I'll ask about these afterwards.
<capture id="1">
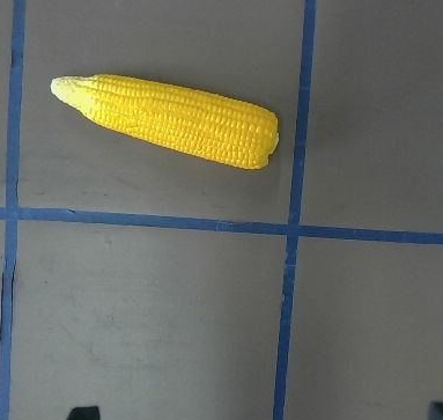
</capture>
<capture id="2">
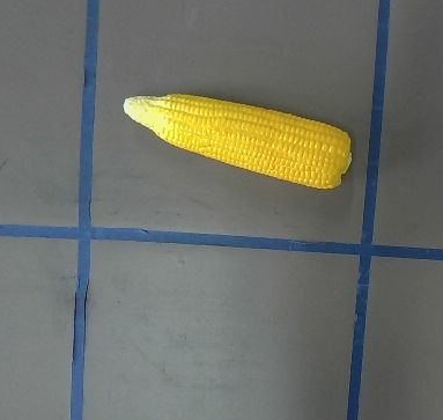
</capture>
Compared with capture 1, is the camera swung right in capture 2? No
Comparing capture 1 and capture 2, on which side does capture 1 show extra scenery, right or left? Right
